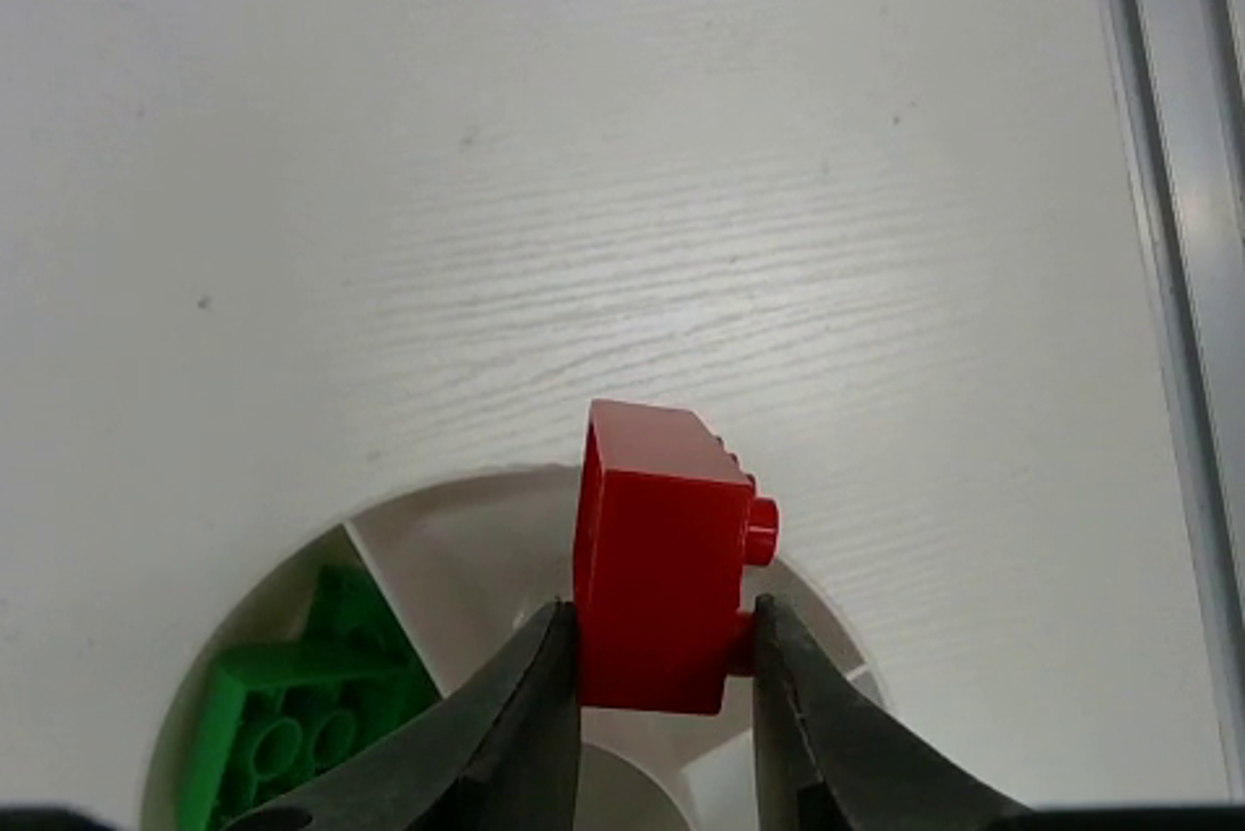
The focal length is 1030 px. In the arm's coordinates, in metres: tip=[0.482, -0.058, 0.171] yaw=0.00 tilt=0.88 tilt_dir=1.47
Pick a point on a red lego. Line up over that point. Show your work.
Red lego: at (652, 540)
Where the gripper would land: (669, 622)
Gap right in the picture ≈ -0.003 m
Gap up in the picture ≈ 0.012 m
Picture right, in the arm's axes = (cos(yaw), sin(yaw)) = (cos(0.00), sin(0.00)) = (1.000, 0.000)
Picture up, in the arm's axes = (-sin(yaw), cos(yaw)) = (0.000, 1.000)
Move = gap right * picture right + gap up * picture up = -0.003 * (1.000, 0.000) + 0.012 * (0.000, 1.000) = (-0.003, 0.012) m
Goal = tip + move = (0.482, -0.058) + (-0.003, 0.012) = (0.479, -0.046) m
Length of the move = sqrt((-0.003)^2 + 0.012^2) = 0.012 m
Lined up already (within 0.02 m)? 0.012 < 0.02, so yes
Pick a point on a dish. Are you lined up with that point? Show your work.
Dish: at (428, 511)
Where the gripper would land: (669, 622)
Gap right in the picture ≈ -0.041 m
Gap up in the picture ≈ 0.015 m
Picture right, in the arm's axes = (cos(yaw), sin(yaw)) = (cos(0.00), sin(0.00)) = (1.000, 0.000)
Picture up, in the arm's axes = (-sin(yaw), cos(yaw)) = (0.000, 1.000)
Move = gap right * picture right + gap up * picture up = -0.041 * (1.000, 0.000) + 0.015 * (0.000, 1.000) = (-0.041, 0.015) m
Goal = tip + move = (0.482, -0.058) + (-0.041, 0.015) = (0.441, -0.043) m
Length of the move = sqrt((-0.041)^2 + 0.015^2) = 0.044 m
Lined up (within 0.02 m)? 0.044 >= 0.02, so no
